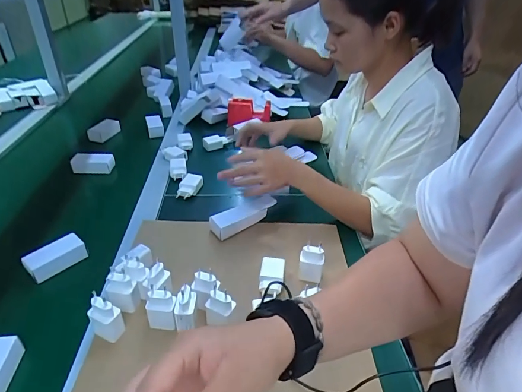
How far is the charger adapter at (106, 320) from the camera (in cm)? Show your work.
Edges: (92, 291), (114, 342)
Physical span: about 7.7 cm
Apparent span = sqrt((114 - 92)^2 + (342 - 291)^2) = 56 px
Focal length: about 360 px
Depth = focal length * physical span / apparent span = 360 * 7.7 / 56 = 49.5 cm
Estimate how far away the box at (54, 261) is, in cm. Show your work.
Edges: (27, 272), (82, 241)
Physical span: about 11.2 cm
Apparent span = sqrt((82 - 27)^2 + (272 - 241)^2) = 63 px
Depth = focal length * physical span / apparent span = 360 * 11.2 / 63 = 64.0 cm
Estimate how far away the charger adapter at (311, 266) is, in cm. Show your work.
Edges: (320, 243), (313, 283)
Physical span: about 6.7 cm
Apparent span = sqrt((320 - 313)^2 + (283 - 243)^2) = 41 px
Depth = focal length * physical span / apparent span = 360 * 6.7 / 41 = 58.8 cm
